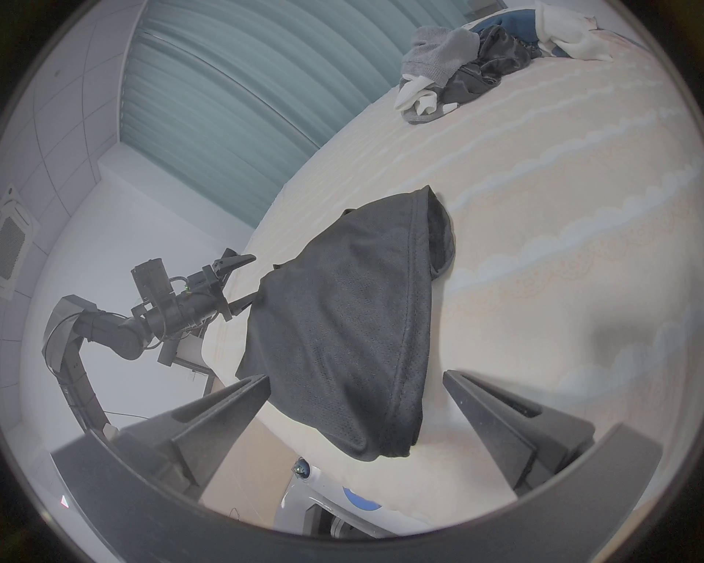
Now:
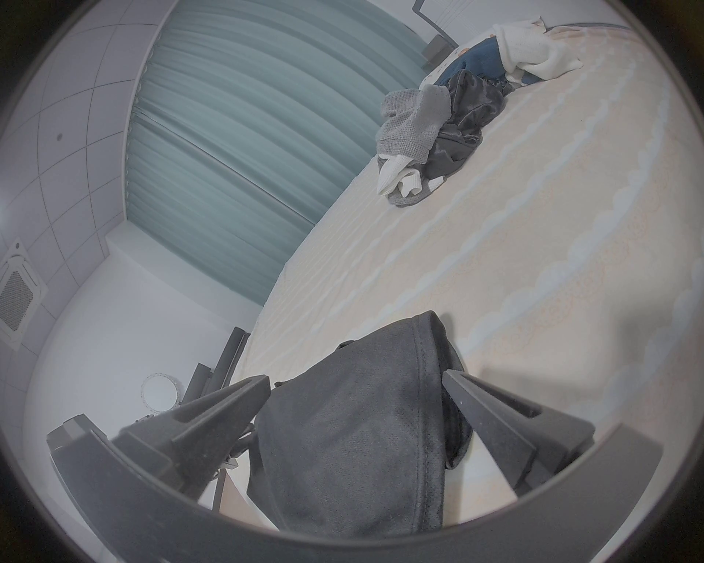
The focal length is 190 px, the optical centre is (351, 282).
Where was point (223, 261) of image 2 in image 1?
[218, 180]
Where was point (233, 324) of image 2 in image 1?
[224, 245]
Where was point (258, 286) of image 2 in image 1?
[253, 208]
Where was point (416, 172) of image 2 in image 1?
[433, 94]
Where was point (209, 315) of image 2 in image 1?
[201, 235]
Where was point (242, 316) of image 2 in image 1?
[234, 238]
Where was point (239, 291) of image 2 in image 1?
[233, 213]
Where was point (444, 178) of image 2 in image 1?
[458, 105]
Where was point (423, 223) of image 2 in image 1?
[432, 134]
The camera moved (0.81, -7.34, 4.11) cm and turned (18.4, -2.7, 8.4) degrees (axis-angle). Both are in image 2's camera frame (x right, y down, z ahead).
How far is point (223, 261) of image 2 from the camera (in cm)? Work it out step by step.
Match in image 1: (218, 180)
Lens distortion: too large to triangulate
Depth ≈ 209.5 cm
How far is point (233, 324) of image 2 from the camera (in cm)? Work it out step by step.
Match in image 1: (224, 245)
Lens distortion: too large to triangulate
Depth ≈ 222.6 cm
